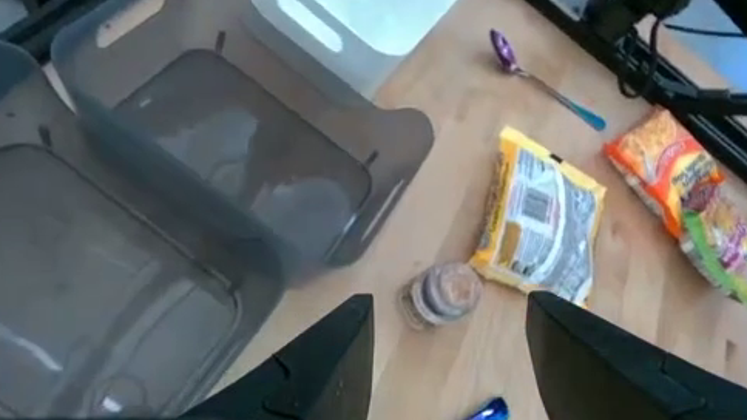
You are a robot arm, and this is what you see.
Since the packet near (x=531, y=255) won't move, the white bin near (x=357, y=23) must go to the right in the image to meet it.
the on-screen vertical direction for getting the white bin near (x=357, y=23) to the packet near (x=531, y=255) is down
